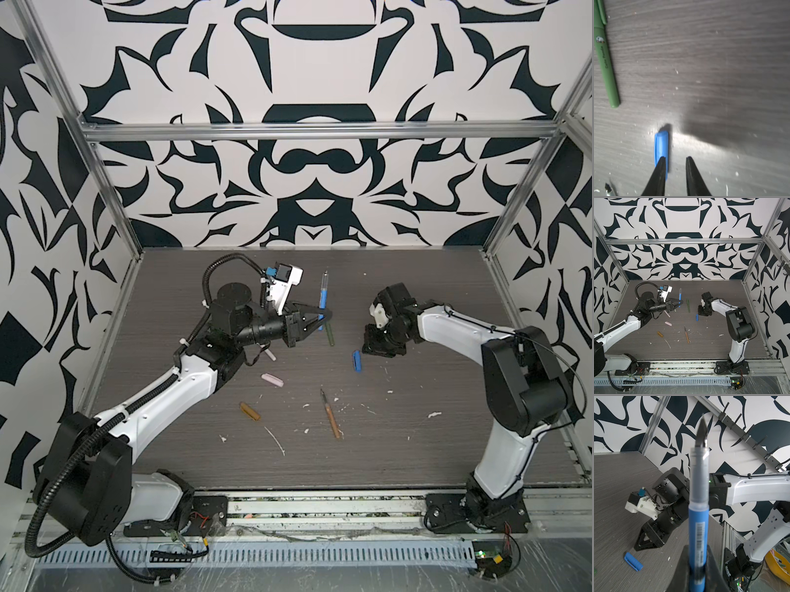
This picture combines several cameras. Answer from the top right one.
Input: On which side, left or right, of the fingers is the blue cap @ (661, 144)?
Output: Left.
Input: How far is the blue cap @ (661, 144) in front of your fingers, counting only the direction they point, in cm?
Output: 2.1 cm.
